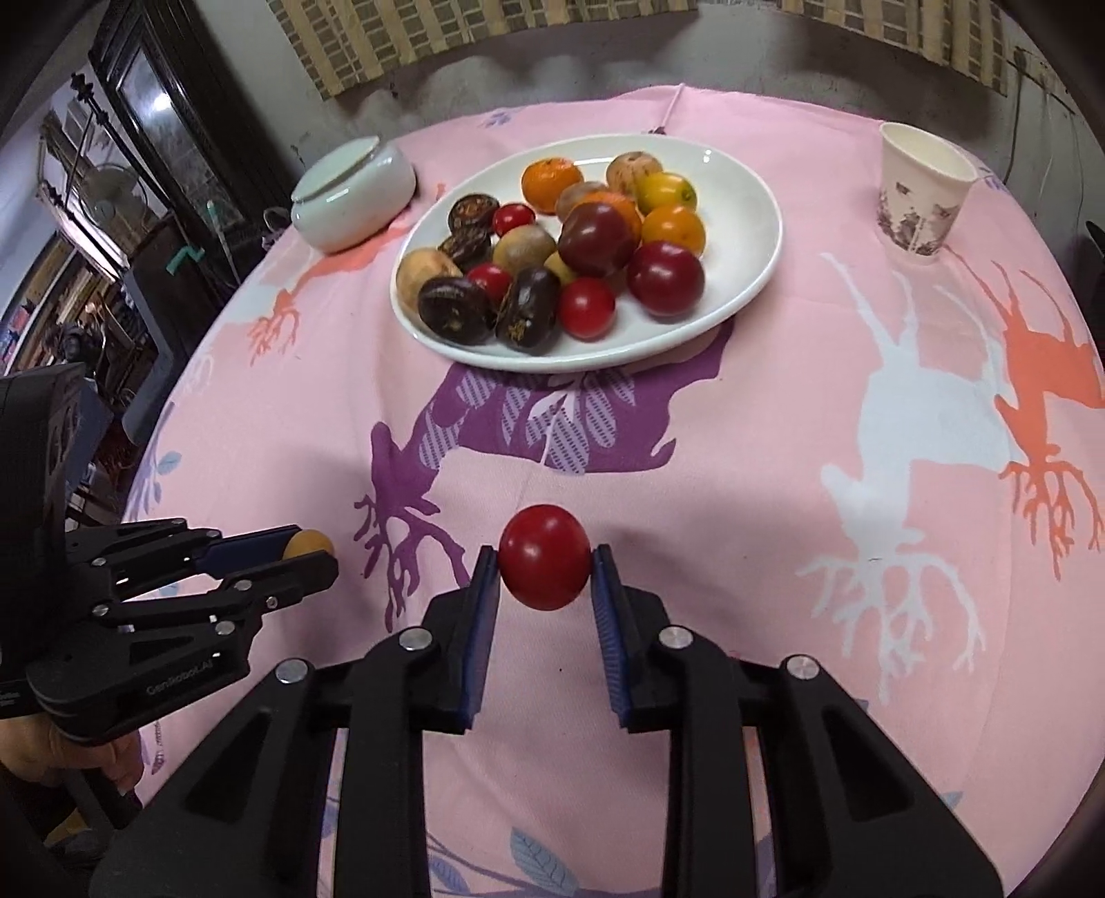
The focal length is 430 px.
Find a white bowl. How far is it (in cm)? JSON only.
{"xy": [347, 197], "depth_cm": 31.5}
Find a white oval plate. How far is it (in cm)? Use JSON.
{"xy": [738, 207], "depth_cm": 22.8}
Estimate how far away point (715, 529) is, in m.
0.17
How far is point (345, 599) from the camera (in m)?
0.20
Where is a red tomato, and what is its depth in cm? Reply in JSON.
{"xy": [543, 547], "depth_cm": 11.6}
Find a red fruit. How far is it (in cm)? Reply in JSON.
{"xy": [665, 275], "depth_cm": 18.6}
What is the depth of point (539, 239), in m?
0.24
